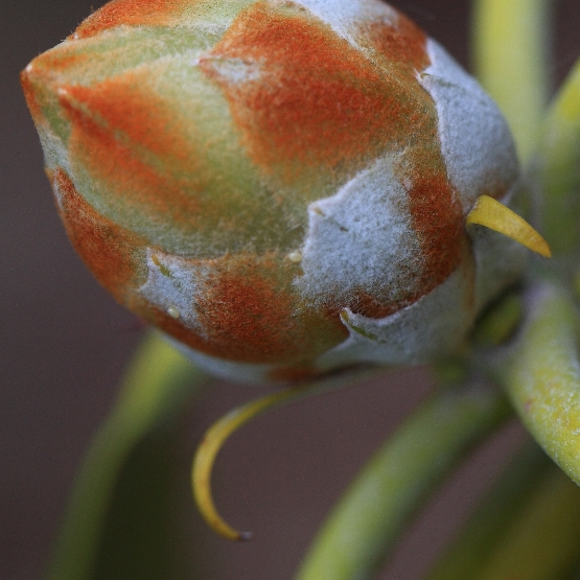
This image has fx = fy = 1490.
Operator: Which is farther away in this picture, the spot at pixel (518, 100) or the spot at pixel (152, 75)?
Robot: The spot at pixel (518, 100)
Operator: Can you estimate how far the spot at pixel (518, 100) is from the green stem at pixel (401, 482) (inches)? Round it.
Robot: 1 inch
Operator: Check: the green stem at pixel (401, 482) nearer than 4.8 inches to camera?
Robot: Yes
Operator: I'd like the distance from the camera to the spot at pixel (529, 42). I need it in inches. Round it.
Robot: 4 inches
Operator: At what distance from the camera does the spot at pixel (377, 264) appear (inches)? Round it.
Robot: 3 inches
